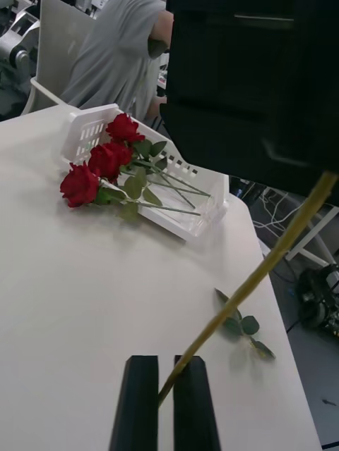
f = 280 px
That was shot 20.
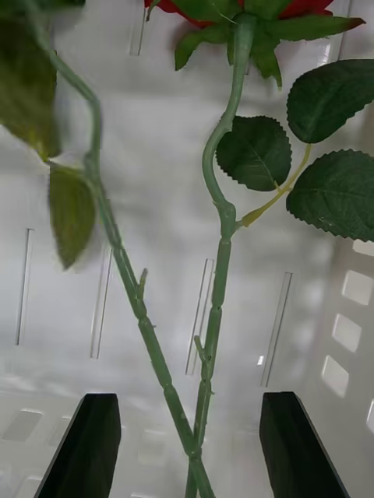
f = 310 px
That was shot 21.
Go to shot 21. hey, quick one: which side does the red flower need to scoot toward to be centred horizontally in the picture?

left

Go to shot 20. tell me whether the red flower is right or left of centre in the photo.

left

